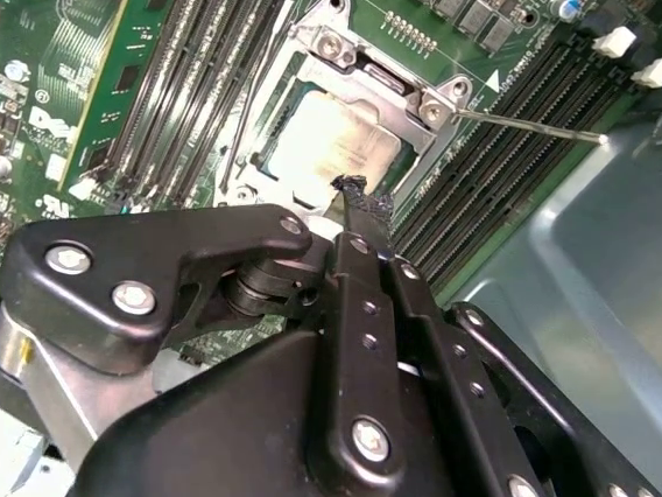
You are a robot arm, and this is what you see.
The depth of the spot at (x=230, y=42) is 17cm.
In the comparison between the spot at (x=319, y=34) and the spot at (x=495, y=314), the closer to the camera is the spot at (x=319, y=34).
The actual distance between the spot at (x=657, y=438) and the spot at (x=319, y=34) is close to 16cm.
